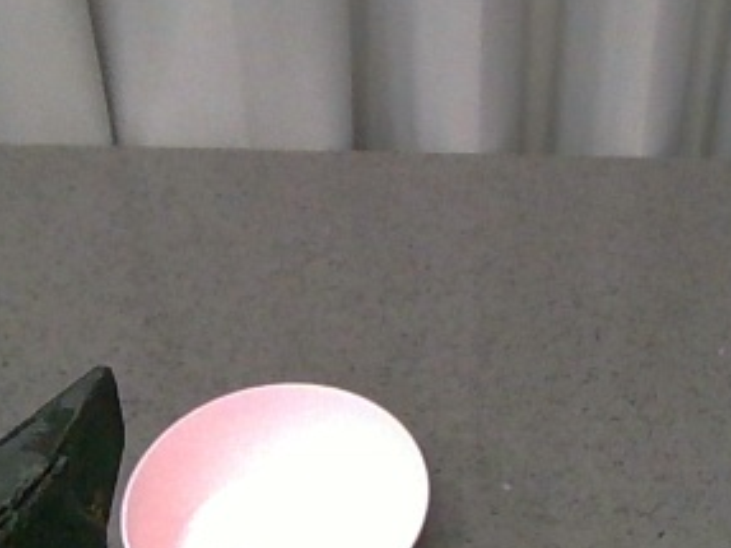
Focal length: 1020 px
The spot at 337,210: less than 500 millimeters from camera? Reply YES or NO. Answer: NO
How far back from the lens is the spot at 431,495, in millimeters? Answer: ~472 millimeters
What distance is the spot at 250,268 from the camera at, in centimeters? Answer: ~61.4 centimeters
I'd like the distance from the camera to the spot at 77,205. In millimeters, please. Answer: ~678 millimeters
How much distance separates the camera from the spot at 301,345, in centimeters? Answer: ~55.7 centimeters
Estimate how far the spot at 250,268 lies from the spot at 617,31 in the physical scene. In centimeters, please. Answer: ~29.7 centimeters
